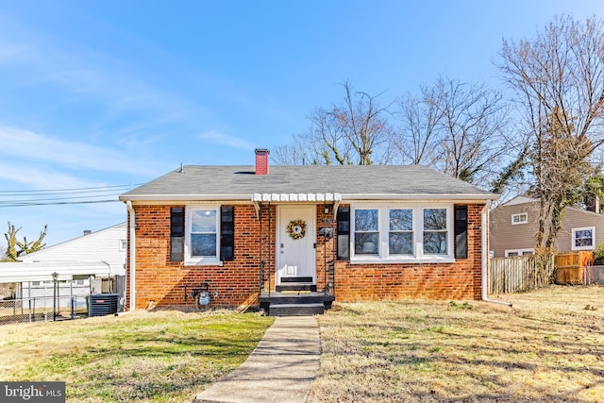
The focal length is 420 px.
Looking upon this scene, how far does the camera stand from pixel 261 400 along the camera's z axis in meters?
4.00

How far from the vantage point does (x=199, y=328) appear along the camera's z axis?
25.9 ft

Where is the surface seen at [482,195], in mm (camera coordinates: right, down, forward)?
(4479, -140, 10523)

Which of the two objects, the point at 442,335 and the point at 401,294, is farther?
the point at 401,294

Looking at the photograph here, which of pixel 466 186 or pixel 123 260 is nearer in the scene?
pixel 466 186

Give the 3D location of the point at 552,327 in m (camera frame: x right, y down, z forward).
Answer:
(4.58, 2.29, 7.75)

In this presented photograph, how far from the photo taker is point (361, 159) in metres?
27.3

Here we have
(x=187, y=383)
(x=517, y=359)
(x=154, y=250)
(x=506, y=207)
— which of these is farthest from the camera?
(x=506, y=207)

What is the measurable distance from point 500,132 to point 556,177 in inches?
167

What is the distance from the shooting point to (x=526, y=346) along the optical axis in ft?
20.0

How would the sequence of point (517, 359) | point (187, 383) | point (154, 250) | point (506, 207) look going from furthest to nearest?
point (506, 207) → point (154, 250) → point (517, 359) → point (187, 383)

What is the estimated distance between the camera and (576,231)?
75.5 ft

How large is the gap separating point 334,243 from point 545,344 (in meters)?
5.22

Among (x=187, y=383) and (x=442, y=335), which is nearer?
(x=187, y=383)

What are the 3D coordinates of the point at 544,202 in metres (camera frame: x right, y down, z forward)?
(10.95, 0.04, 19.20)

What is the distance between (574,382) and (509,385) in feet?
2.52

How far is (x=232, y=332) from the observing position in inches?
299

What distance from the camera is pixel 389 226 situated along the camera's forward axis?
35.4 ft

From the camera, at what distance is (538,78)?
1930 centimetres

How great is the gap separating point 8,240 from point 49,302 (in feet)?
31.8

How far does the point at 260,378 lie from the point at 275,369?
43 cm

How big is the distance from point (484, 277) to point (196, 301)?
728cm

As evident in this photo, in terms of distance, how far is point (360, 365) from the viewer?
5.18 meters
